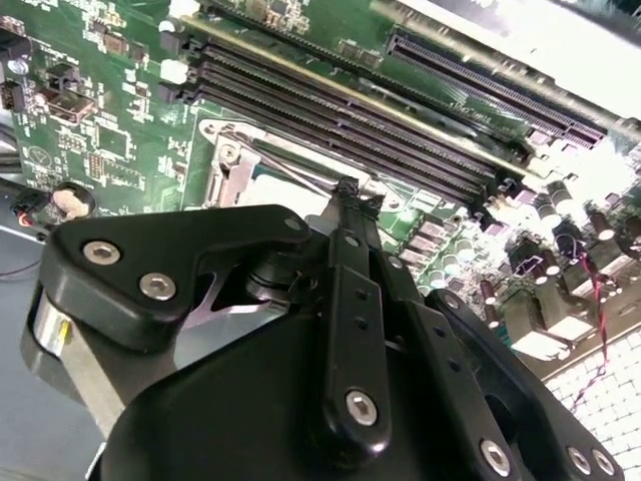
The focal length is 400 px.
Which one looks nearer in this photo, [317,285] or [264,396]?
[264,396]

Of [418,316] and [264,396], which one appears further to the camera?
[418,316]

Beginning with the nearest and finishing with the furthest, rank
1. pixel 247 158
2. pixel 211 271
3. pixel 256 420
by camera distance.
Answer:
pixel 256 420
pixel 211 271
pixel 247 158

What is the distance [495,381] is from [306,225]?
65mm

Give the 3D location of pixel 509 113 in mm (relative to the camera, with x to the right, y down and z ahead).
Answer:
(76, -50, 158)

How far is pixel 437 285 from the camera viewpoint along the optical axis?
0.718 feet

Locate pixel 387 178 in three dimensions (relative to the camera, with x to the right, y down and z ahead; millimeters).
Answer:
(32, -28, 186)

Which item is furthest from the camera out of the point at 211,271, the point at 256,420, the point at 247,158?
the point at 247,158

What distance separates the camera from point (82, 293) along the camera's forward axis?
0.219 feet

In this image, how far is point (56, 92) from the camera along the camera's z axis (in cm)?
17.4

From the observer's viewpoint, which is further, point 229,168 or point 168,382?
point 229,168

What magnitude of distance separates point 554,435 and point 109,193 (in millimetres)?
225

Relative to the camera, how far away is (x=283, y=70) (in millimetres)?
155

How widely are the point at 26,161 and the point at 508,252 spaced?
0.262 meters

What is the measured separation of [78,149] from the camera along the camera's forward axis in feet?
0.665

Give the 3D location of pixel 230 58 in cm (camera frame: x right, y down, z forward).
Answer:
(-3.4, -7.0, 15.5)

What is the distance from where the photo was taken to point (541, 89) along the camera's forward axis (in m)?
0.145

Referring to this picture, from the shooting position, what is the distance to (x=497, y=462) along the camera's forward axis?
63 mm

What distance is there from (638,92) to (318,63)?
0.094 meters

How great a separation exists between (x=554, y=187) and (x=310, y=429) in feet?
0.545

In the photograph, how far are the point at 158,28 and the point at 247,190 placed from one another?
77 millimetres

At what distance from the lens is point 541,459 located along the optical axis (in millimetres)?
79

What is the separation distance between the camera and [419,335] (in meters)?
0.089
